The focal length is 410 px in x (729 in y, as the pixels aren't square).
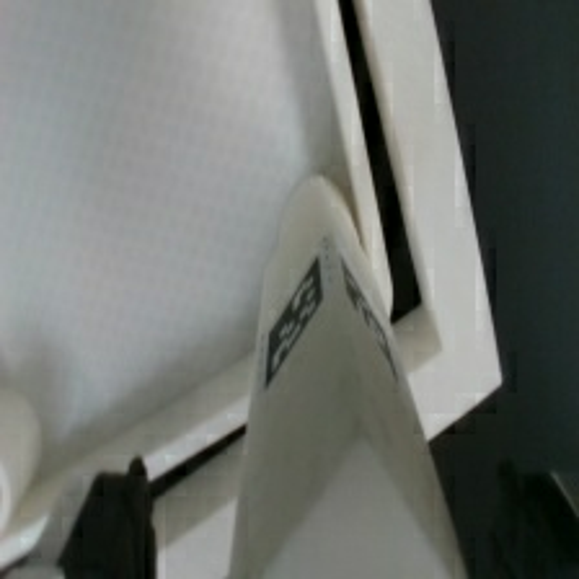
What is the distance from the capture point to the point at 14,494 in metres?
0.186

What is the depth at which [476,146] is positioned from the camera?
178 mm

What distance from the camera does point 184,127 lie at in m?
0.175

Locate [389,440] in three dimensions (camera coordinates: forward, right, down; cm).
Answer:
(6.5, 1.5, 1.4)

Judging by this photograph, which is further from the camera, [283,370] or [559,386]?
[559,386]

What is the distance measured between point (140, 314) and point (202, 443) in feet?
0.148

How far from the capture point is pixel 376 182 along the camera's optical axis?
7.07 inches

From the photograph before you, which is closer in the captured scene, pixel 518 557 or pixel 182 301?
pixel 518 557

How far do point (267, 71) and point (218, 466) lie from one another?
0.337 ft

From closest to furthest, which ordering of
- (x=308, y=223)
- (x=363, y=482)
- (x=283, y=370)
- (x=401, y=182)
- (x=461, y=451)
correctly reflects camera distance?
(x=363, y=482) < (x=283, y=370) < (x=308, y=223) < (x=401, y=182) < (x=461, y=451)

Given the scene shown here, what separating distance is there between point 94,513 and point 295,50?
0.129 m

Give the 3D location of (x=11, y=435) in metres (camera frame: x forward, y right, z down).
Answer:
(0.192, -0.133, 0.040)

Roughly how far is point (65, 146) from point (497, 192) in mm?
189

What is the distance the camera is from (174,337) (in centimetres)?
19.3

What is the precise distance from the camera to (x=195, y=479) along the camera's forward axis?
192 millimetres

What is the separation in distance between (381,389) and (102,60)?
5.80 inches

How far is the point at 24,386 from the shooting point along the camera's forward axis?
7.74 inches

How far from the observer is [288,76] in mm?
171

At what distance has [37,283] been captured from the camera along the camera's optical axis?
0.187 meters

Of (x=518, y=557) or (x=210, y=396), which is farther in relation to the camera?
(x=210, y=396)

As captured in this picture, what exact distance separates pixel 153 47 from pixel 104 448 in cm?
11.2

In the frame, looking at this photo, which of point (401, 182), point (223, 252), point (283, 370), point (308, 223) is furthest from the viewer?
point (223, 252)

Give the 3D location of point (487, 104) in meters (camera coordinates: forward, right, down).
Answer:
(0.175, 0.083, -0.043)
